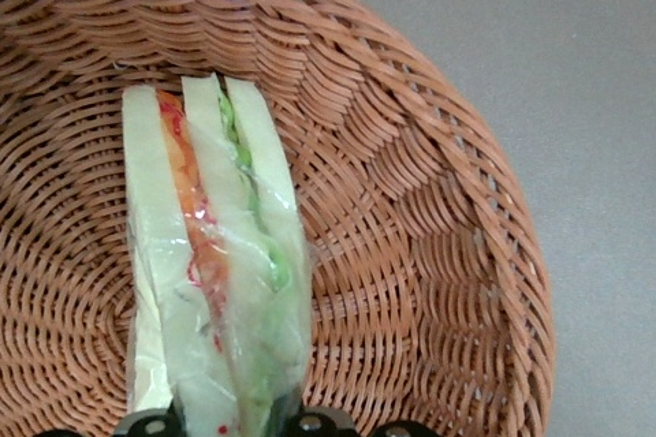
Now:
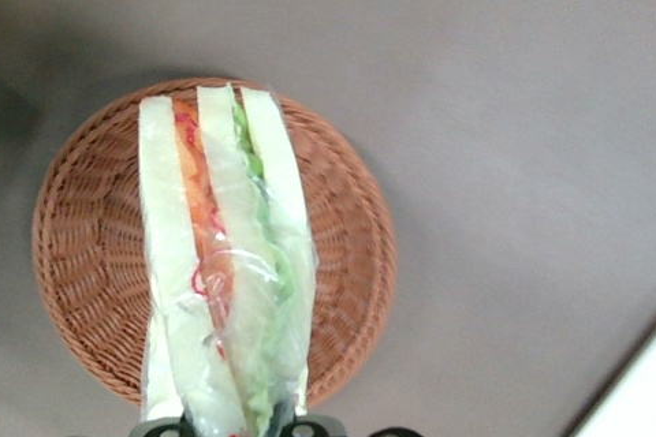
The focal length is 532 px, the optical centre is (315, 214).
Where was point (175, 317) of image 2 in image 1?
moved
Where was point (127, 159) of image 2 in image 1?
[20, 95]
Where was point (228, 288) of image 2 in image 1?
moved
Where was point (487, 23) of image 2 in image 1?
out of view
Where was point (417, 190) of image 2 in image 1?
[565, 310]
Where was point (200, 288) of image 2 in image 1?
moved
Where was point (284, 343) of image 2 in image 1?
moved
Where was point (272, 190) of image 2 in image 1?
moved
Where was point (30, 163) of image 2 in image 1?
out of view
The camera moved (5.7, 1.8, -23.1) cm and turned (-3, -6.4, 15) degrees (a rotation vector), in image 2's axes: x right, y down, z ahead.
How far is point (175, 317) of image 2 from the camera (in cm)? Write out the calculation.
In image 1: it moved, so can't triangulate
Depth by eye ≈ 13.5 cm
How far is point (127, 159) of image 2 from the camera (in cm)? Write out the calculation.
In image 1: (20, 95)
Lens distortion: small
Corrected for the turn = (20, 95) rotated by (3, 6.4, -15) degrees = (68, 143)
Shift in x = 68 - 127 = -59 px
Pixels from centre = 68 - 315 = -247 px
Depth = (focal length * move right - pixels from centre * move ahead) / shift = (532 * 5.7 - (-247) * (-23.1)) / (-59) = (3032.4 - 5705.7) / (-59) = -2673.3 / (-59) = 45.3 cm
